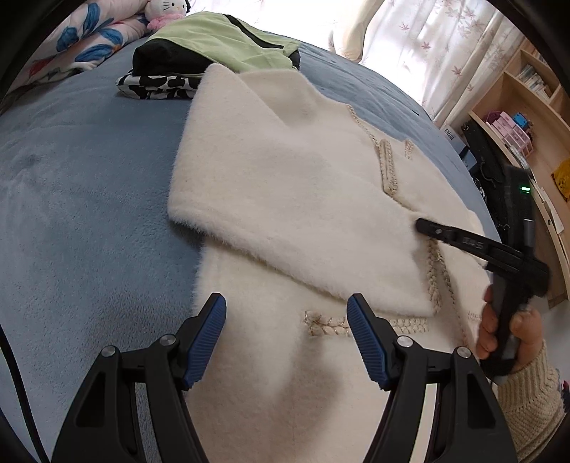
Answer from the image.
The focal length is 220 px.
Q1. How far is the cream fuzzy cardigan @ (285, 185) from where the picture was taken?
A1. ~0.179 metres

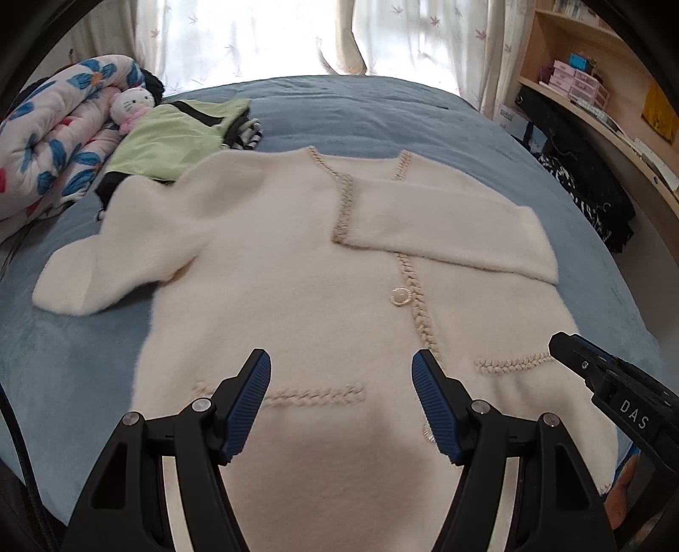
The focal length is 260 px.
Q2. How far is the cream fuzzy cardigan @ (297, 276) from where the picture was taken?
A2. ~0.267 metres

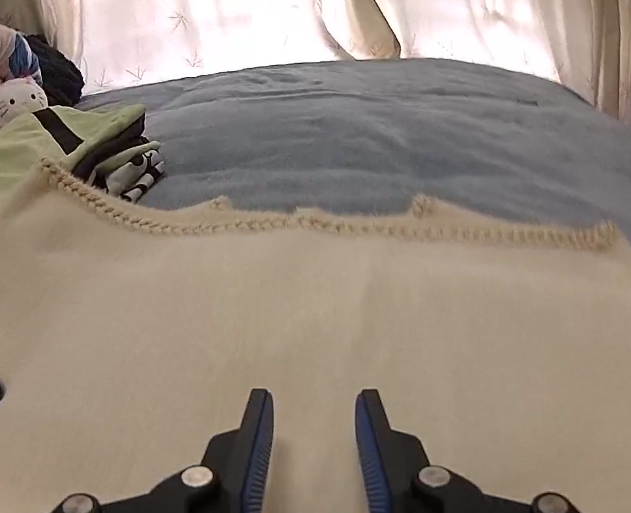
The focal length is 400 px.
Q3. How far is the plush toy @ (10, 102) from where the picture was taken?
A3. ~0.597 metres

